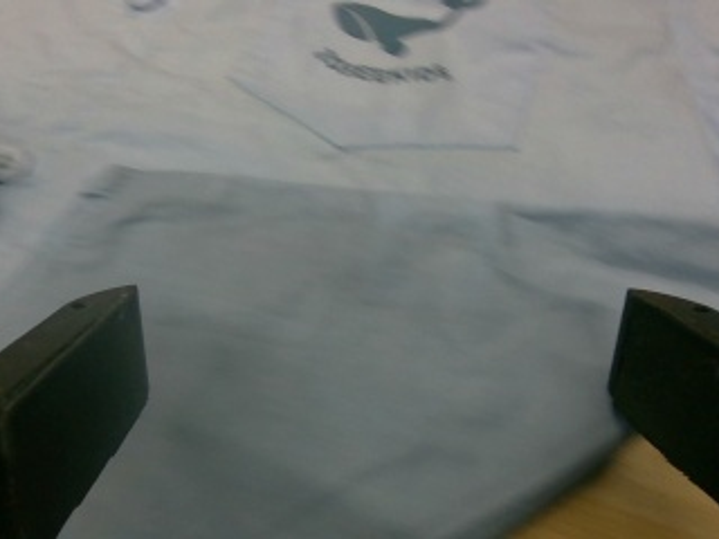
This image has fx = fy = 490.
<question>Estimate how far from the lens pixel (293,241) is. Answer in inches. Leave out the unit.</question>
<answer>5</answer>
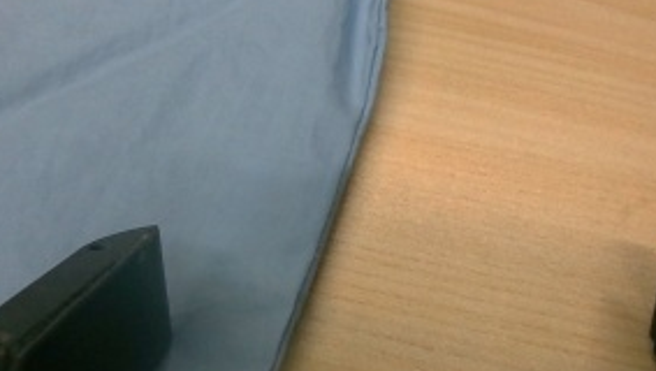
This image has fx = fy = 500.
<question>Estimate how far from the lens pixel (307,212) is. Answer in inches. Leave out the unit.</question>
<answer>4</answer>
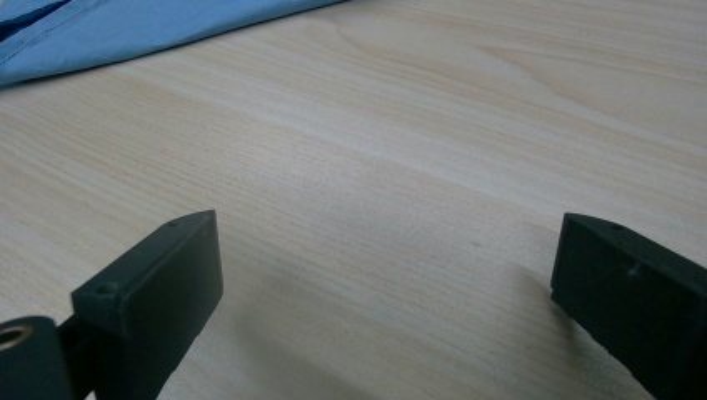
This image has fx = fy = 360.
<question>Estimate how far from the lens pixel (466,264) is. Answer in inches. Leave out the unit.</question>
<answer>5</answer>
